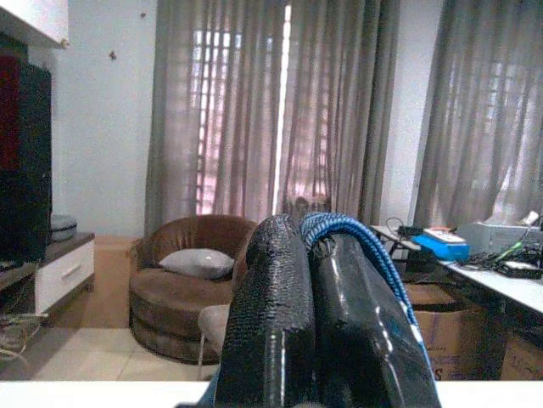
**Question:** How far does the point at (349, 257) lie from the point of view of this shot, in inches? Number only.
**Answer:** 2.9

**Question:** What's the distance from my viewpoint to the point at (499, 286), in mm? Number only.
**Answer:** 1164

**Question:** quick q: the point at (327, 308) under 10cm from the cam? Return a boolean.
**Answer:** true

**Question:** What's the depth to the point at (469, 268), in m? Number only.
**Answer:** 1.343

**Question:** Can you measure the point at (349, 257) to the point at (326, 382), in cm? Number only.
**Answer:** 2.5

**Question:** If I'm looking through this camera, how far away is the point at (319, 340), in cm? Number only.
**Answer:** 6.2

